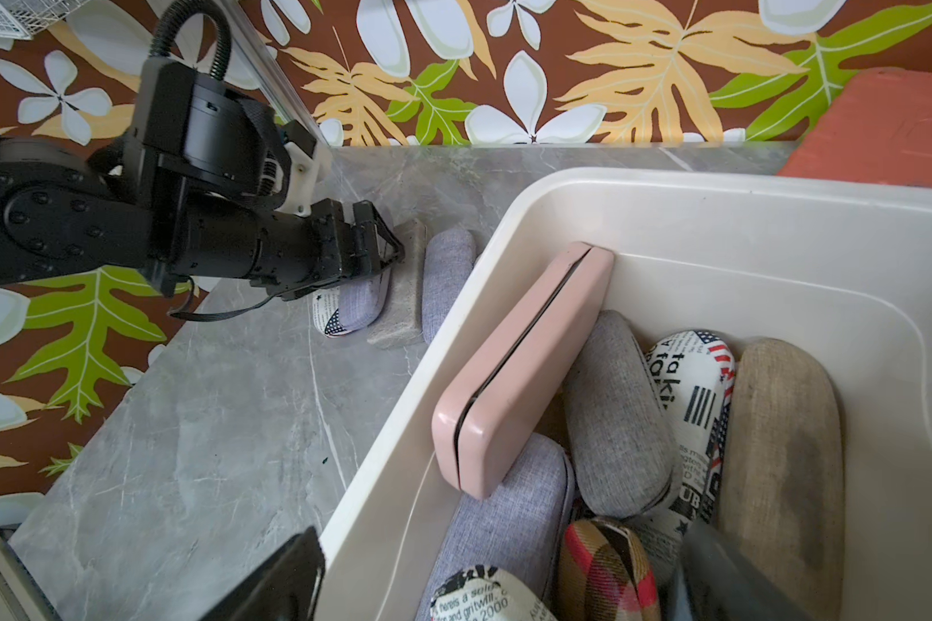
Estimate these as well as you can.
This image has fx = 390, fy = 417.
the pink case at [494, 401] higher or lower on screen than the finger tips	higher
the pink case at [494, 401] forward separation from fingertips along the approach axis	81 mm
